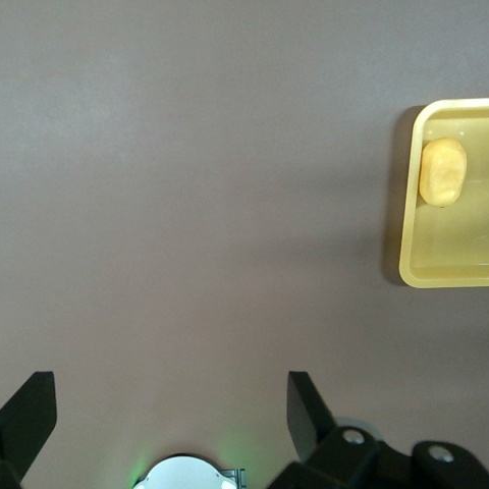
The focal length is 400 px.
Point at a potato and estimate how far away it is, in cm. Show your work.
Position in the image: (442, 170)
Endpoints: (442, 138), (442, 206)
Apparent size = 206 - 138 = 68 px
Actual size ~ 9.0 cm
Depth = focal length * actual size / apparent size = 400 * 9.0 / 68 = 52.9 cm
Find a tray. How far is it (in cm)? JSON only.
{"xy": [408, 203], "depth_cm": 55.4}
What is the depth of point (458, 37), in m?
0.512
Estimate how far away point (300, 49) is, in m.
0.522
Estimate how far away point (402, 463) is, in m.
0.101
